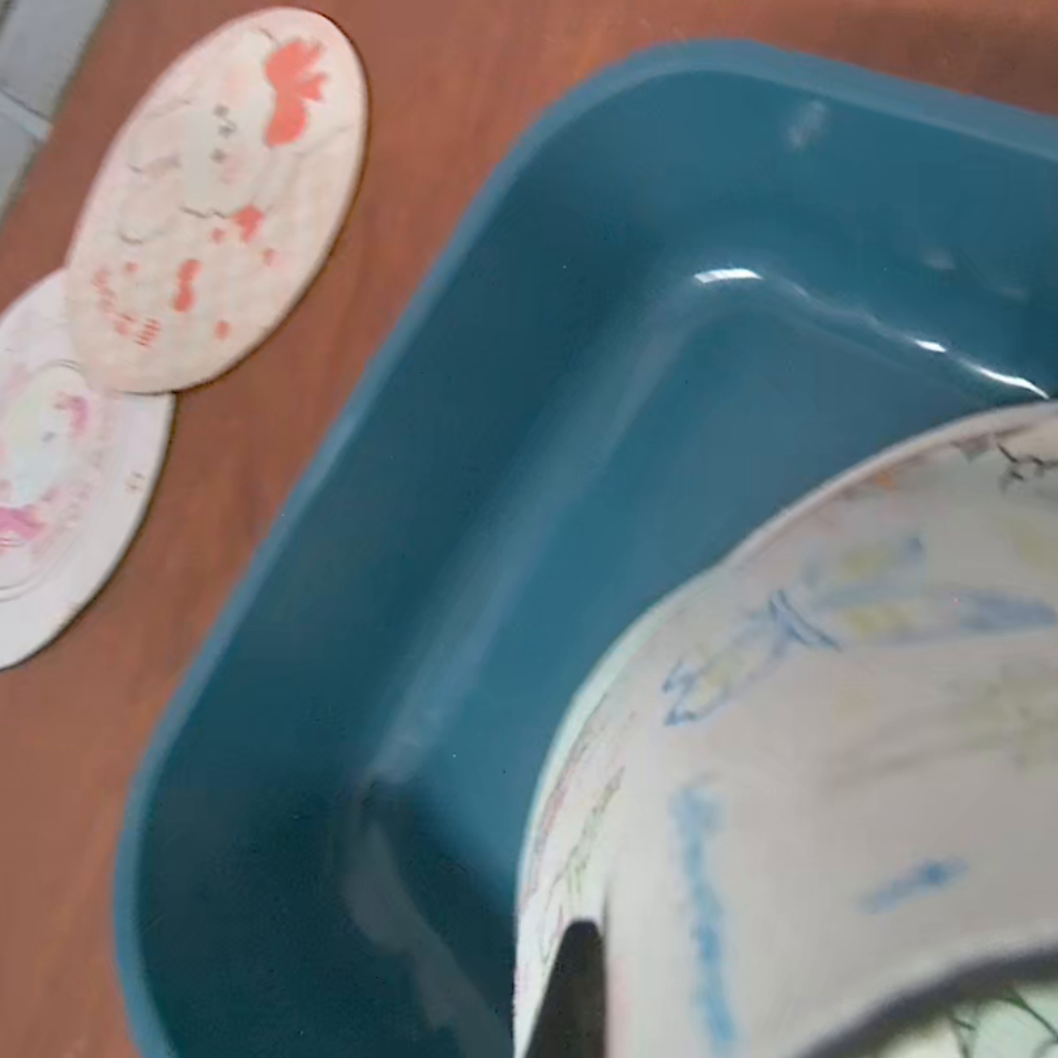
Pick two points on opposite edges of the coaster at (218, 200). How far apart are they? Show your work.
Real size ≈ 17.6 cm
Edges: (130, 391), (306, 12)
Size in the image = √((306 - 130)² + (391 - 12)²) = 418 px
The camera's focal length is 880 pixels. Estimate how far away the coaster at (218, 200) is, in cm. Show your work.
Distance from the camera = focal length × real size / size in the image = 880 × 17.6 / 418 = 37.1 cm
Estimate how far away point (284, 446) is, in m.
0.33
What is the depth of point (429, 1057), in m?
0.23
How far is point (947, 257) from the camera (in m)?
0.21
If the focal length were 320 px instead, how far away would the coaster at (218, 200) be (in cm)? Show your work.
Distance from the camera = focal length × real size / size in the image = 320 × 17.6 / 418 = 13.5 cm
